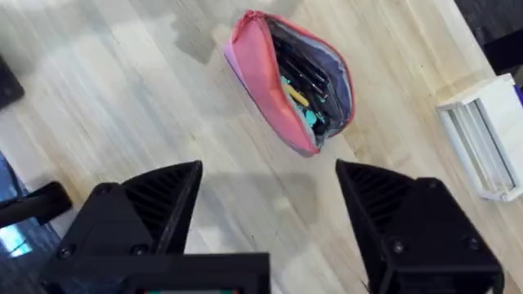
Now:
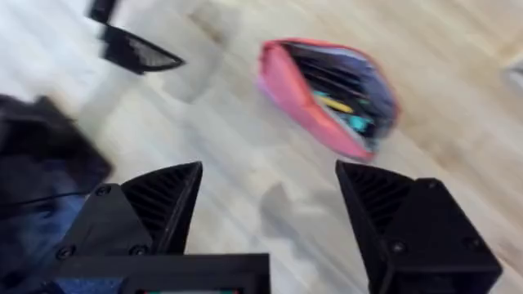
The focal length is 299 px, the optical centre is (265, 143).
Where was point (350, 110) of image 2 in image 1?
[307, 104]
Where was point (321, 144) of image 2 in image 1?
[270, 129]
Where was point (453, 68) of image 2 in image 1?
[401, 91]
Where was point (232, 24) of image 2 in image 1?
out of view
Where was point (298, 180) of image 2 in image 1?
[239, 159]
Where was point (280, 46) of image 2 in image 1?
[264, 21]
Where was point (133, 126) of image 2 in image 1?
[63, 51]
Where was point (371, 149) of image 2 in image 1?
[318, 146]
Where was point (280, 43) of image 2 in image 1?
[265, 18]
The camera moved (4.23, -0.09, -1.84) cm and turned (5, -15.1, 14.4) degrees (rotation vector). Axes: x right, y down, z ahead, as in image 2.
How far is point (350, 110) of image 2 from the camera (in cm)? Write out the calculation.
In image 1: (307, 104)
Lens distortion: small
With the camera's turn undone = (307, 104) rotated by (-5, 15.1, -14.4) degrees = (382, 108)
Shift in x = 382 - 350 = 32 px
Pixels from centre = 382 - 265 = 117 px
Depth = (focal length * move right - pixels from centre * move ahead) / shift = (299 * 4.23 - 117 * (-1.84)) / 32 = (1264.77 - (-215.28)) / 32 = 1480.05 / 32 = 46.3 cm
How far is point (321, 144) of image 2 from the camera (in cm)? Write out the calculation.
In image 1: (270, 129)
Lens distortion: small
With the camera's turn undone = (270, 129) rotated by (-5, 15.1, -14.4) degrees = (350, 144)
Shift in x = 350 - 321 = 29 px
Pixels from centre = 350 - 265 = 85 px
Depth = (focal length * move right - pixels from centre * move ahead) / shift = (299 * 4.23 - 85 * (-1.84)) / 29 = (1264.77 - (-156.4)) / 29 = 1421.17 / 29 = 49.0 cm
